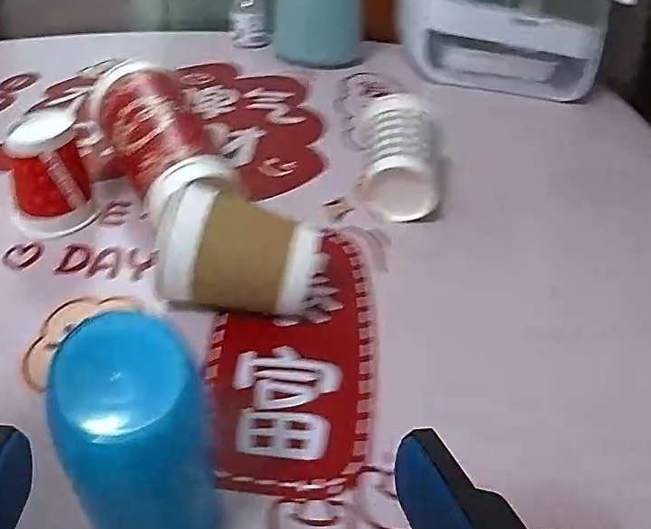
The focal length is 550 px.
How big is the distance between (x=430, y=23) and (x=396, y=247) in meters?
0.346

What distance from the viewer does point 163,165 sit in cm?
34.4

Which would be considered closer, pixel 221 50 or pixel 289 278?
pixel 289 278

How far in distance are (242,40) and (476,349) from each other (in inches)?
21.84

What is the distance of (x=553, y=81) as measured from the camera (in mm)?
666

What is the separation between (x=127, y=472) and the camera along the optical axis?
158 mm

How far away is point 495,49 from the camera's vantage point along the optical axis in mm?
631

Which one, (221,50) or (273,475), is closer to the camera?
(273,475)

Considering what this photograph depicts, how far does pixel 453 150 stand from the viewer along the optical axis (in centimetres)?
53.1

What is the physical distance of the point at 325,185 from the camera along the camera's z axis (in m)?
0.456

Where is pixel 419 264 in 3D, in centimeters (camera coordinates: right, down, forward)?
(6.7, 0.0, 39.1)

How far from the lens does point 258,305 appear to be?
313mm

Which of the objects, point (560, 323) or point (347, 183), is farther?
point (347, 183)

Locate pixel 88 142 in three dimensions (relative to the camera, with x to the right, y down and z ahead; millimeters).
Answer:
(-223, -121, 487)

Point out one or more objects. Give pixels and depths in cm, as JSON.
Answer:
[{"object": "printed pink tablecloth", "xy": [593, 362], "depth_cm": 33.8}, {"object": "blue cup", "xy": [132, 437], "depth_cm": 15.4}]

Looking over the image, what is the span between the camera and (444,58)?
64.4cm

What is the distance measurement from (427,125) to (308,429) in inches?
10.34

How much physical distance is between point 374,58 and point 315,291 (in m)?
0.469
